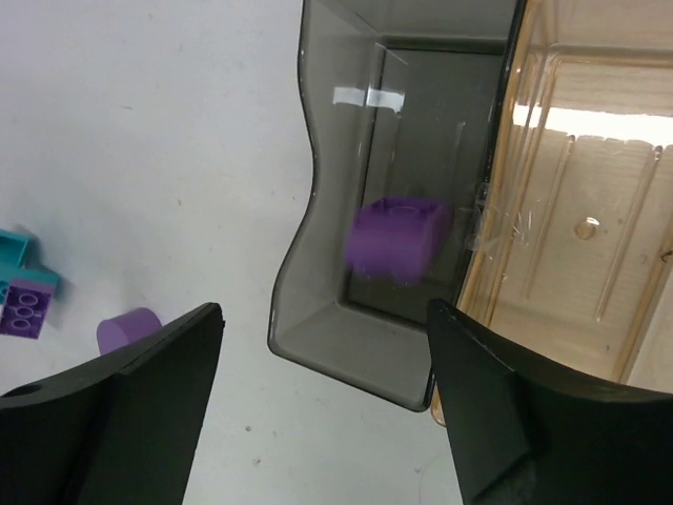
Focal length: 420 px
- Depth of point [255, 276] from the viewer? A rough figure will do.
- ~27 cm
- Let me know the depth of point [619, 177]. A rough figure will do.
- ~17 cm
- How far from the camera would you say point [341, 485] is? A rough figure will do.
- ~28 cm
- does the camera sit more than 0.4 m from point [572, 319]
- nope
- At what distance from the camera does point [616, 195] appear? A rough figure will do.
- ~17 cm
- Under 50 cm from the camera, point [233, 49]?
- yep
